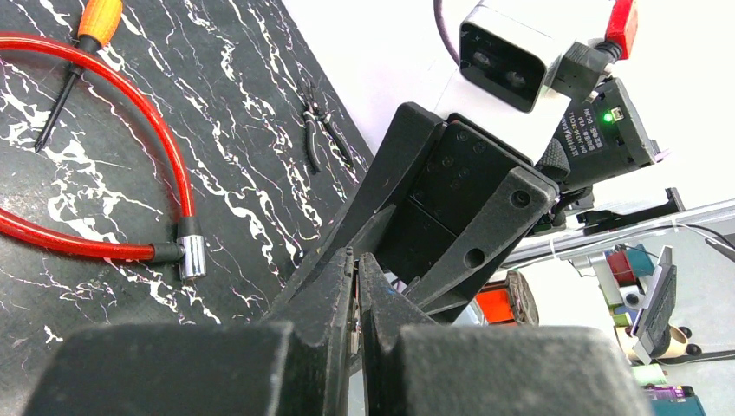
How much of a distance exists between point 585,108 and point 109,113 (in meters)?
0.398

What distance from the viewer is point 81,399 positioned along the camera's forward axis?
0.097ft

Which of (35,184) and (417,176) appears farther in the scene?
(35,184)

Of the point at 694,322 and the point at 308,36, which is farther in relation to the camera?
the point at 694,322

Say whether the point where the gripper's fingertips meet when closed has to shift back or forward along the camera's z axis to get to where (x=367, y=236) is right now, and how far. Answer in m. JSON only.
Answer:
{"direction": "forward", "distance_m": 0.040}

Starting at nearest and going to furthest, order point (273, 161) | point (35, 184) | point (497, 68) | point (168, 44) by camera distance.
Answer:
1. point (497, 68)
2. point (35, 184)
3. point (168, 44)
4. point (273, 161)

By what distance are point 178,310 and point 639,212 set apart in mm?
522

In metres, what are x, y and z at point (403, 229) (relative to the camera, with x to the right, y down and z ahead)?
(0.024, 0.010, 0.215)

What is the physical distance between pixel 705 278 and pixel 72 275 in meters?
3.662

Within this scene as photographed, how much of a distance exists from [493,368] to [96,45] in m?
0.442

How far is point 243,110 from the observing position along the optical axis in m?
0.505

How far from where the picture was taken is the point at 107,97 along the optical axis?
35.7 cm

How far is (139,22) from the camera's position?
1.356 feet

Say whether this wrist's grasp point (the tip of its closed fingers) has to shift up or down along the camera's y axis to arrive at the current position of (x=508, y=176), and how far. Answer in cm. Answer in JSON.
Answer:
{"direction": "up", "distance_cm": 3.3}

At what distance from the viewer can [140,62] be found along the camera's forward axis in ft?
1.309

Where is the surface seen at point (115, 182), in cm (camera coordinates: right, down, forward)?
(-22.4, -2.7, 33.9)

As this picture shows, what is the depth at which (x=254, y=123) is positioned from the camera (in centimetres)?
51.7

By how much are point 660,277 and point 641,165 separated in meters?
0.591

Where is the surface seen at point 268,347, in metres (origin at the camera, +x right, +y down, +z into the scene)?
(-0.009, 0.012, 0.034)

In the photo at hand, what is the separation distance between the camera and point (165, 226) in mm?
366

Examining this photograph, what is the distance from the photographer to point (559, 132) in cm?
23.0

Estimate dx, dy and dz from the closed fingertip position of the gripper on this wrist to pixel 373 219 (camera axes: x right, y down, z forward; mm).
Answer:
(8, -14, 35)

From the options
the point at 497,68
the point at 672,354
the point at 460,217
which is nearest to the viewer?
the point at 497,68

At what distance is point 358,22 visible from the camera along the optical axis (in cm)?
68.0

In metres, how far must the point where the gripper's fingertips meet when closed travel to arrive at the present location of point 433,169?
0.073

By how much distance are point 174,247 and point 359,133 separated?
0.486m

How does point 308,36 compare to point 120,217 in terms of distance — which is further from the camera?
point 308,36
